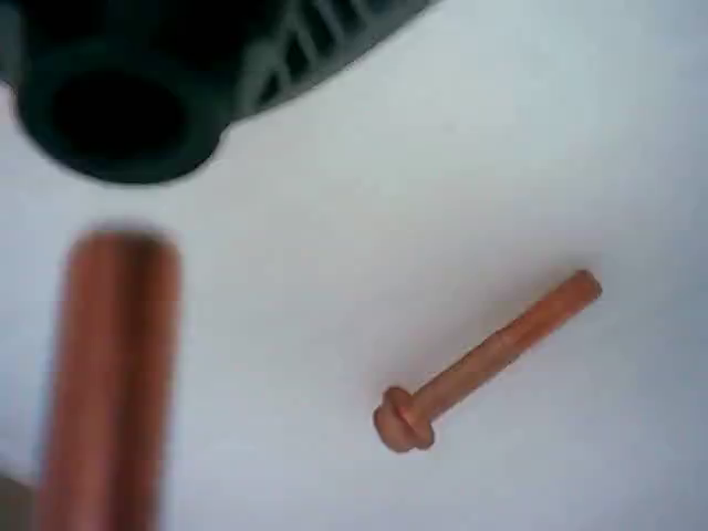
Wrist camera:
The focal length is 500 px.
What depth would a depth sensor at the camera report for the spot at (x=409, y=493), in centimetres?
29.0
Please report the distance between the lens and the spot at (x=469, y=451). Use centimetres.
28.9
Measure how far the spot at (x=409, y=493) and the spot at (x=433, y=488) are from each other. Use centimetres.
1.4
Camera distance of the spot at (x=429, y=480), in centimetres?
29.0
